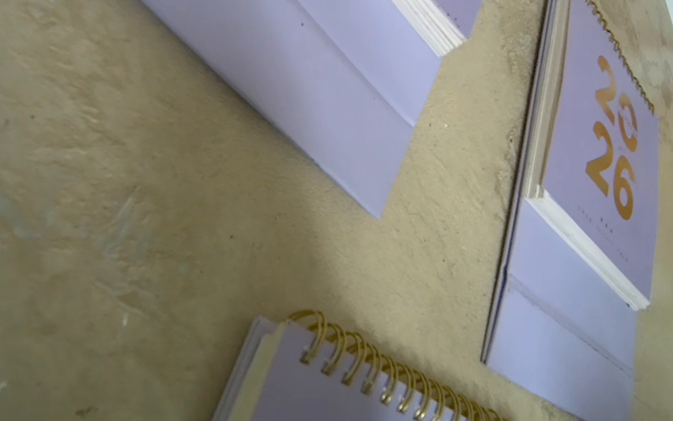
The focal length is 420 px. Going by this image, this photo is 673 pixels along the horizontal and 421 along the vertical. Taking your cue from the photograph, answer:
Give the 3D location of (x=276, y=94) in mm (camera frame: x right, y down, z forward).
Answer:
(-18, -33, 122)

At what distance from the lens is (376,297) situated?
0.152m

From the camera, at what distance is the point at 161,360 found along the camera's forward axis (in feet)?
0.346

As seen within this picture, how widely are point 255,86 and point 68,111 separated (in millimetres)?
48

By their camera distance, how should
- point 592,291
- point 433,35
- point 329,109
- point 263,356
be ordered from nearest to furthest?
1. point 263,356
2. point 329,109
3. point 433,35
4. point 592,291

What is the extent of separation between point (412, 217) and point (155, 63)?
105 millimetres

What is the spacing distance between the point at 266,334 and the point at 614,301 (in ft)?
0.781

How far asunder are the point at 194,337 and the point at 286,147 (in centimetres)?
5.6

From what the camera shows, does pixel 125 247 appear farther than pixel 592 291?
No

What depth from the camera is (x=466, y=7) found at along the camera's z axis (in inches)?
6.53

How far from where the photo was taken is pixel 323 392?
0.121 meters

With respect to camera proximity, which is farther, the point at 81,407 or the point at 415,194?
the point at 415,194

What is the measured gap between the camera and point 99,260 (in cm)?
9.6

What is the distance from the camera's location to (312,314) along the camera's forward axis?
0.133 metres

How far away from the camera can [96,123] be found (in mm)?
94

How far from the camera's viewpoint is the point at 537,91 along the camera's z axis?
0.222 m

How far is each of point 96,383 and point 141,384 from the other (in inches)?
0.40

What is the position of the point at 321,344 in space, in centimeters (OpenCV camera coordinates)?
(-0.5, 3.4, 12.1)

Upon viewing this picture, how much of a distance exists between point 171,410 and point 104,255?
40 millimetres

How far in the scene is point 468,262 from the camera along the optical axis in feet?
0.612

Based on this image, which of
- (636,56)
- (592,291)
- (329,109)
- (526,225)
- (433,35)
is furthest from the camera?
(636,56)

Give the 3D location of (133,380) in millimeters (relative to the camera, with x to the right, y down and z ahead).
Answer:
(-49, 37, 101)

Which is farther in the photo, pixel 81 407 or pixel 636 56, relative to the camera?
pixel 636 56
